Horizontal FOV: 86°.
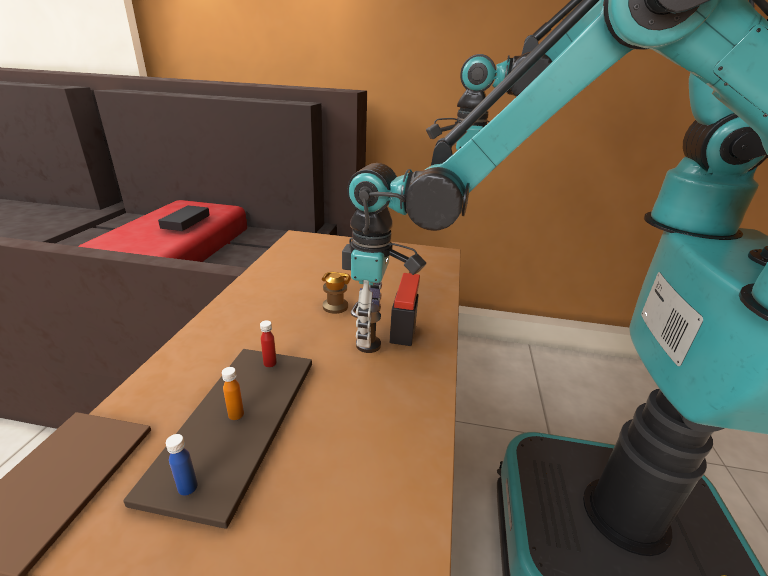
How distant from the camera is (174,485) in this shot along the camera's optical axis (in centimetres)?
49.9

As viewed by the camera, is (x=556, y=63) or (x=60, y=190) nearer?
(x=556, y=63)

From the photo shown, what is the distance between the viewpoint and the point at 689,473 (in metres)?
0.842

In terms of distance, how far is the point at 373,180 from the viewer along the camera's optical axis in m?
0.591

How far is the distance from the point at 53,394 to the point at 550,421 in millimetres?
1779

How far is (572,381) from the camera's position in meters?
1.814

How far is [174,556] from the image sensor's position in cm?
44.2

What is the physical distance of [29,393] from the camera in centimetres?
138.7

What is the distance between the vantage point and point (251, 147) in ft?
4.851

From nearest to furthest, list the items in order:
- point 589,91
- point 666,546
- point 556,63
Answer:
point 556,63, point 666,546, point 589,91

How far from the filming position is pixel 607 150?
5.498 ft

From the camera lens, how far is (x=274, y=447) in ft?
1.873

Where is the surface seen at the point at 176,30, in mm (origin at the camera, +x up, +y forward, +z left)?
(1101, 1749, 887)

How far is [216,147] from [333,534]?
55.86 inches

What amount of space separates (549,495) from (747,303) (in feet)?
2.371

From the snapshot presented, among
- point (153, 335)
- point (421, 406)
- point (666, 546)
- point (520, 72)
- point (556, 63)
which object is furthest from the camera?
point (153, 335)

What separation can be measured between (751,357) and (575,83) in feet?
1.514

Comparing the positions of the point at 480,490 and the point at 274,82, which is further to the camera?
the point at 274,82

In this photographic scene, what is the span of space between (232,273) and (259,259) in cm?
9.8

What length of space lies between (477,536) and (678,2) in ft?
4.204

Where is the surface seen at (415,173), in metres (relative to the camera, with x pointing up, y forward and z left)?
(0.166, 0.592, -0.046)

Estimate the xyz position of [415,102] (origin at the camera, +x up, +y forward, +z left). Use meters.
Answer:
(0.779, 1.717, -0.132)

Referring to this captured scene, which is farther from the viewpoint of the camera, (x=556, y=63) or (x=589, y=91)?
(x=589, y=91)
